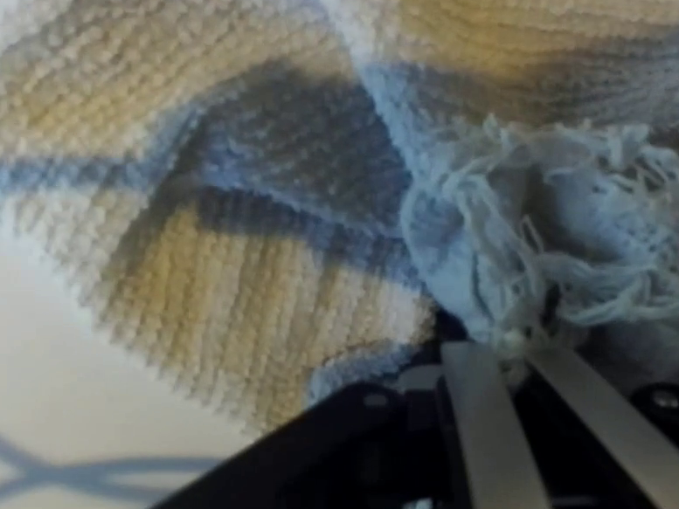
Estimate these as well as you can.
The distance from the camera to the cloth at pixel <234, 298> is 0.156 m.
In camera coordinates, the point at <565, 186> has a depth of 0.132 m.
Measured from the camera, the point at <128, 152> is 0.143 m away.
